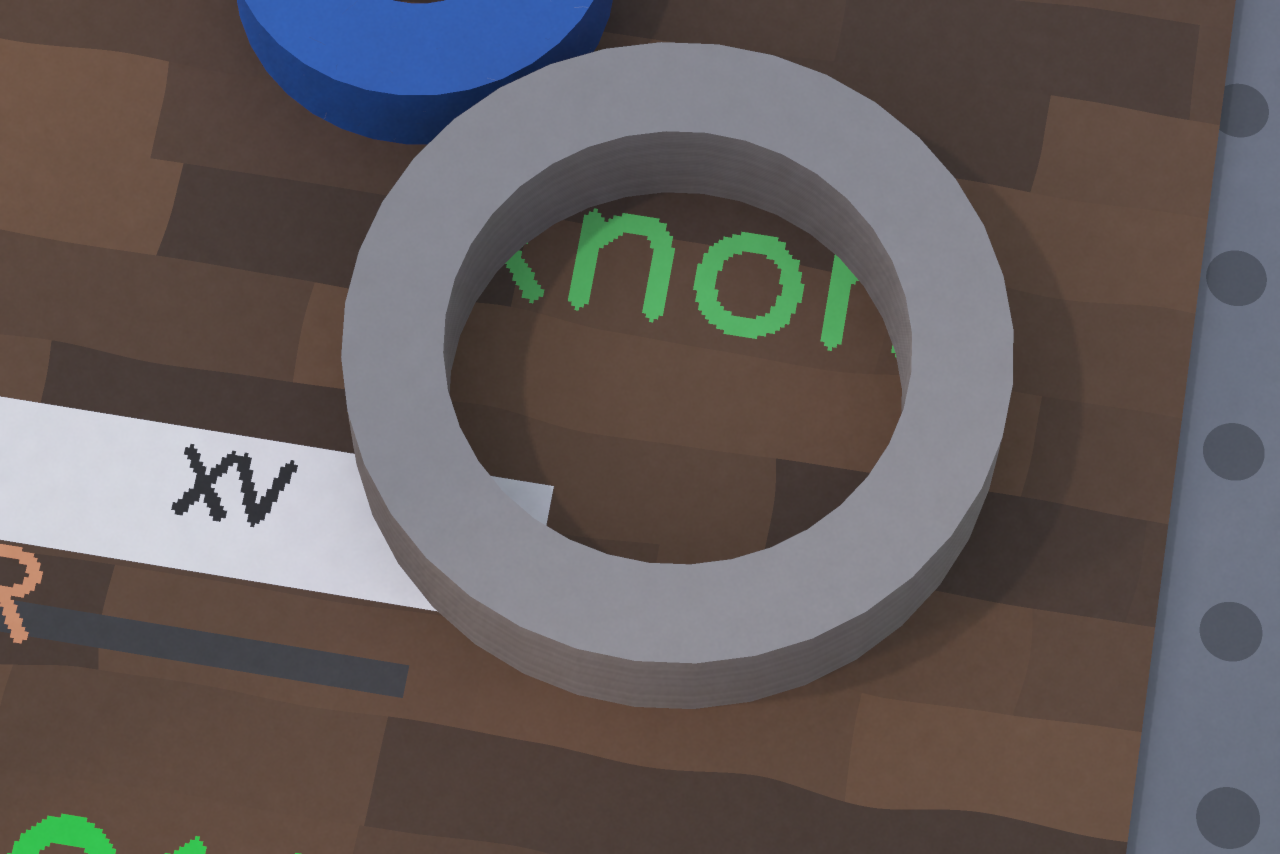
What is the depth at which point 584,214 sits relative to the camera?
26.51 inches

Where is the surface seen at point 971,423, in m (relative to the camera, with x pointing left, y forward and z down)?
(-0.053, 0.634, -0.001)

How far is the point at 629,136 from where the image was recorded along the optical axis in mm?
653

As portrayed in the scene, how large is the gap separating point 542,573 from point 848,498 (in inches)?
1.98

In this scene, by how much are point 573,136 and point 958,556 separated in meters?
0.094

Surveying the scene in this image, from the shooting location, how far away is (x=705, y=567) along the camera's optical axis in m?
0.625

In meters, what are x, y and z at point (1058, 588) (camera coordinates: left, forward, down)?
(-0.069, 0.649, 0.027)

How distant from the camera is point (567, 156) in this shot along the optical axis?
65.1 cm

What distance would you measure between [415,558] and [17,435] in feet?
0.245

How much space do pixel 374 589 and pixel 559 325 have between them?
0.056m

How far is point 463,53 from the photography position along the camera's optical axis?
66.3 cm

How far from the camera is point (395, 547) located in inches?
25.31

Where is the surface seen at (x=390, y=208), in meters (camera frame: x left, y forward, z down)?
(0.041, 0.647, -0.036)

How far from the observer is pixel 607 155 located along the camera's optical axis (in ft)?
2.155

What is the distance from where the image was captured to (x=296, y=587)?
2.127ft

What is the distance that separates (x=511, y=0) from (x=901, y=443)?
0.341 feet

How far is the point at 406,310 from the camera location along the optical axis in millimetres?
640

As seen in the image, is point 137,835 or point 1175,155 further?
point 1175,155

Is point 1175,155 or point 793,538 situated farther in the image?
point 1175,155

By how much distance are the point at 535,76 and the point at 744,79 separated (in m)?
0.035
